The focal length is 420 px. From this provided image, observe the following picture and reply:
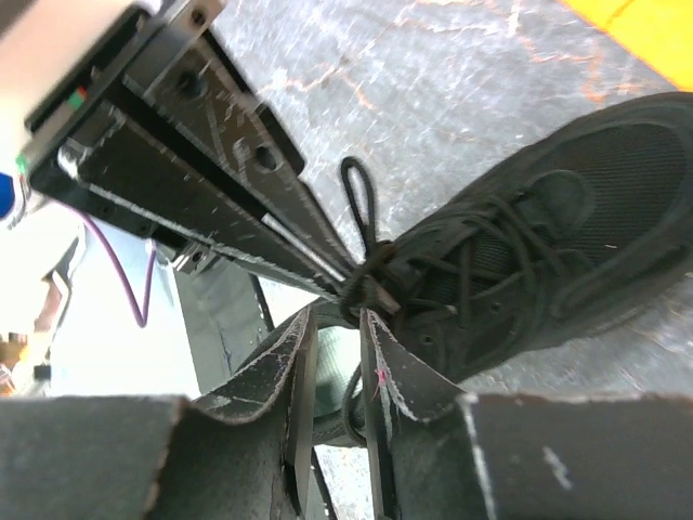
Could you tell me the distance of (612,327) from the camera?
220 millimetres

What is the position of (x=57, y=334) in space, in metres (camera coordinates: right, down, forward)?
(-0.502, 0.128, 0.733)

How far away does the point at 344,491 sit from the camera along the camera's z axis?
307 millimetres

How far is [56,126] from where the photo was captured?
11.5 cm

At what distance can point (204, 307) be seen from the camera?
1.504 ft

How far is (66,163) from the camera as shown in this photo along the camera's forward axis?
0.112 m

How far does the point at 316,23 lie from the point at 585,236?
0.368 meters

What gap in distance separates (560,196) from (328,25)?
330 mm

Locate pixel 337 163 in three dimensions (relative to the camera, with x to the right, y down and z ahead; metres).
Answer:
(-0.006, -0.086, 0.372)

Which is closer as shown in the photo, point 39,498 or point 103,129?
point 39,498

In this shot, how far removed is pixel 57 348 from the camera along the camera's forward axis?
2.361ft

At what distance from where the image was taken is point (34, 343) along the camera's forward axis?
785mm

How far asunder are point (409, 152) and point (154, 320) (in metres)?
0.384

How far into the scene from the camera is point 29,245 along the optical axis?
0.725 metres

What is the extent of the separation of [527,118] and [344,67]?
0.188 meters

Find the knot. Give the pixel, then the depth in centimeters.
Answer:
[367, 284], 16.5 centimeters

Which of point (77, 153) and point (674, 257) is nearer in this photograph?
point (77, 153)

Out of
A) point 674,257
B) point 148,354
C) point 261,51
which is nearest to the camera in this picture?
point 674,257
